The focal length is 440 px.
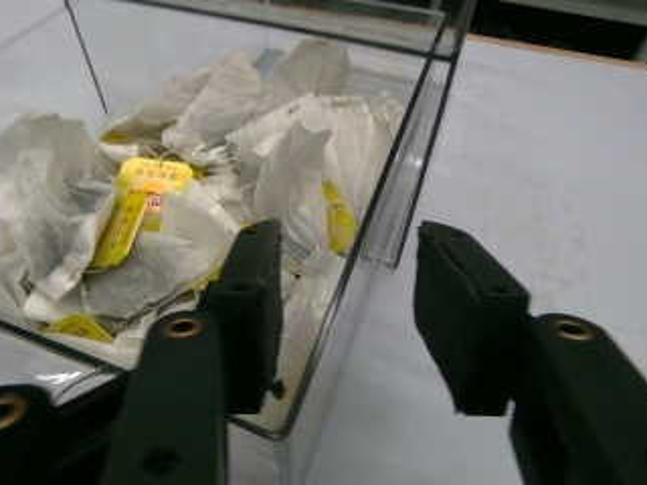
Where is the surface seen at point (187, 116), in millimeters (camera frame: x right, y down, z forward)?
(-60, -56, 192)

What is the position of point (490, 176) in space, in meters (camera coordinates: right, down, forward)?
(0.102, -0.040, 0.272)

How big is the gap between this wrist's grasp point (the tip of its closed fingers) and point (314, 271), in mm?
37

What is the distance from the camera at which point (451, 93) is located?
33.5cm

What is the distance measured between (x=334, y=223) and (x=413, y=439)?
8.8cm

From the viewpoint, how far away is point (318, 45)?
0.156m

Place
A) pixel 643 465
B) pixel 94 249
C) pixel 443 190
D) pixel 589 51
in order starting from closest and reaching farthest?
1. pixel 643 465
2. pixel 94 249
3. pixel 443 190
4. pixel 589 51

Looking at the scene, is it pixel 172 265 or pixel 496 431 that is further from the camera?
pixel 496 431

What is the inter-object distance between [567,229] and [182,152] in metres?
0.206

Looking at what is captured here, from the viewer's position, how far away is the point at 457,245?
0.091 meters

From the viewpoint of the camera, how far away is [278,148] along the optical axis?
0.447ft

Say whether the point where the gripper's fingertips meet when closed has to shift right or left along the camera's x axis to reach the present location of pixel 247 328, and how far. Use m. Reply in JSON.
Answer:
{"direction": "left", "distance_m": 0.019}

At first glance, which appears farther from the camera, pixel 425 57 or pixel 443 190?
pixel 443 190

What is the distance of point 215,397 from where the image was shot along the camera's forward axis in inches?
2.14

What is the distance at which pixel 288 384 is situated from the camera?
0.116m

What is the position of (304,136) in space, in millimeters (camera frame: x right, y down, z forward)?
(-6, -33, 138)

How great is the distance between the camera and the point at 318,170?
6.08 inches

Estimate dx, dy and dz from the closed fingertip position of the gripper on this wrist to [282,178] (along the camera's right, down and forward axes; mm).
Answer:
(-20, -27, 32)

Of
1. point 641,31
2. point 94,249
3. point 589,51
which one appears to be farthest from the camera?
point 589,51

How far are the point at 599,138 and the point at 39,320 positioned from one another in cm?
34.2

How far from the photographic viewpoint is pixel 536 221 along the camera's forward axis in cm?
24.9

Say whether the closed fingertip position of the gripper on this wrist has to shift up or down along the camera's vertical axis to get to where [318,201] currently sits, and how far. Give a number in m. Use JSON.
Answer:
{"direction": "up", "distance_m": 0.021}

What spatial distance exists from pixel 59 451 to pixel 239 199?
130 millimetres

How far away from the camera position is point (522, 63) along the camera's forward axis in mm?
373

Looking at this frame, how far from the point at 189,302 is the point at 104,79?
125 millimetres

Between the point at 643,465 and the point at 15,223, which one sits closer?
the point at 643,465

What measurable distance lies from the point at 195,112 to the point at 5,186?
0.080 m
